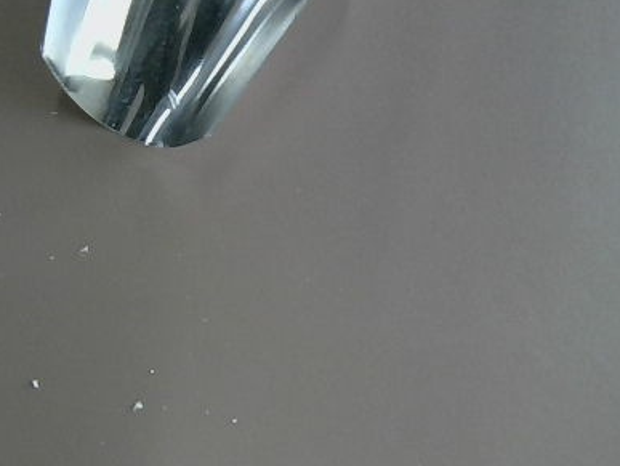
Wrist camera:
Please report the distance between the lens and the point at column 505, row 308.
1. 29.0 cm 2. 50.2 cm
1
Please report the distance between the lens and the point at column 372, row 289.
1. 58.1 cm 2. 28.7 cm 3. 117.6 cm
2
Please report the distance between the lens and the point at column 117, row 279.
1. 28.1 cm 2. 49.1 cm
1
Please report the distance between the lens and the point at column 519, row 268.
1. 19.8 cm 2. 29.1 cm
2
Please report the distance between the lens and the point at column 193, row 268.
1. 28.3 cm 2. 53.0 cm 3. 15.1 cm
1
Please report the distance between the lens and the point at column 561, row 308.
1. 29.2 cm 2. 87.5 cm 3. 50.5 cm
1
